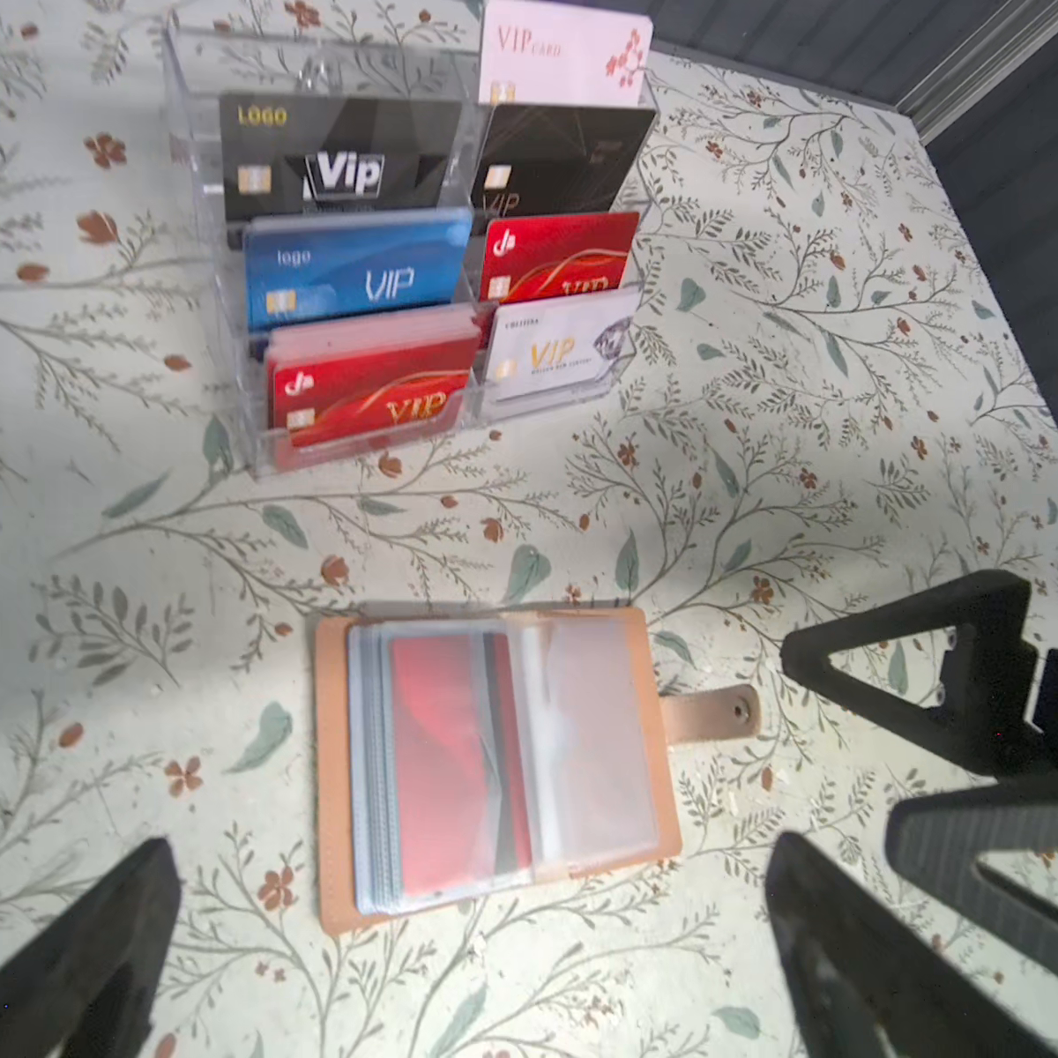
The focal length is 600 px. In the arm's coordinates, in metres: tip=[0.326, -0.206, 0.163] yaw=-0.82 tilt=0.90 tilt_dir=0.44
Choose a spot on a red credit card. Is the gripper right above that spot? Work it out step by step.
Red credit card: pixel (547, 255)
Spot straight below the gripper: (324, 823)
Gap right in the picture ≈ 0.073 m
Gap up in the picture ≈ 0.218 m
Picture right, in the arm's axes = (cos(yaw), sin(yaw)) = (cos(-0.82), sin(-0.82)) = (0.682, -0.731)
Picture up, in the arm's axes = (-sin(yaw), cos(yaw)) = (0.731, 0.682)
Move = gap right × picture right + gap up × picture up = 0.073 × (0.682, -0.731) + 0.218 × (0.731, 0.682) = (0.209, 0.095) m
New position = tip + move = (0.326, -0.206) + (0.209, 0.095) = (0.535, -0.111) m
Length of the move = √(0.209² + 0.095²) = 0.230 m
Lined up (within 0.02 m)? 0.230 ≥ 0.02, so no
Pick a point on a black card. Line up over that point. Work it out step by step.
Black card: pixel (559, 156)
Spot straight below the gripper: (324, 823)
Gap right in the picture ≈ 0.069 m
Gap up in the picture ≈ 0.248 m
Picture right, in the arm's axes = (cos(yaw), sin(yaw)) = (cos(-0.82), sin(-0.82)) = (0.682, -0.731)
Picture up, in the arm's axes = (-sin(yaw), cos(yaw)) = (0.731, 0.682)
Move = gap right × picture right + gap up × picture up = 0.069 × (0.682, -0.731) + 0.248 × (0.731, 0.682) = (0.228, 0.119) m
New position = tip + move = (0.326, -0.206) + (0.228, 0.119) = (0.554, -0.087) m
Length of the move = √(0.228² + 0.119²) = 0.257 m
Lined up to begin with (within 0.02 m)? 0.257 ≥ 0.02, so no
